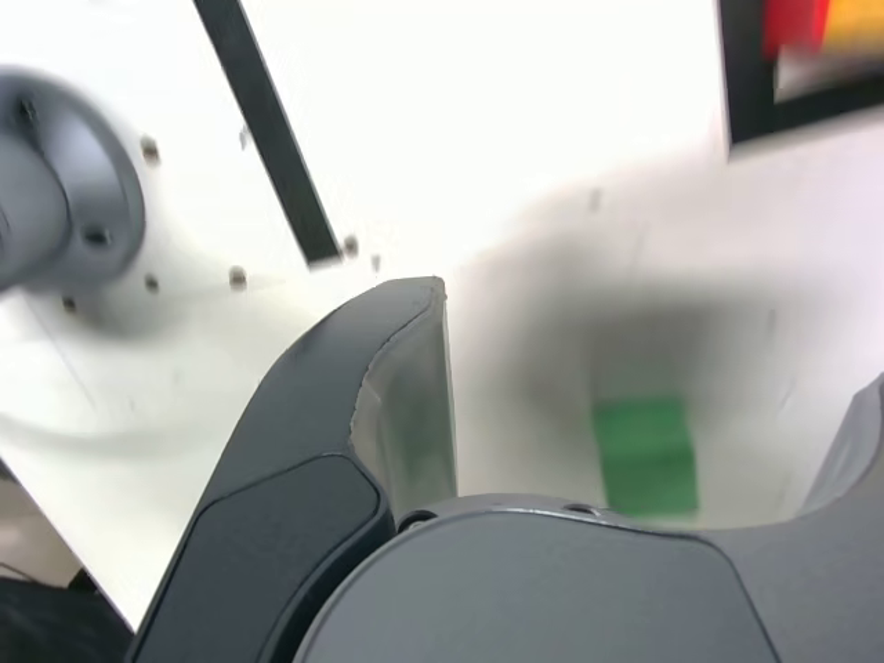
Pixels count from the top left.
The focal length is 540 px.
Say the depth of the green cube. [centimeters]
23.1 cm
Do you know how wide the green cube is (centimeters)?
4.1 cm
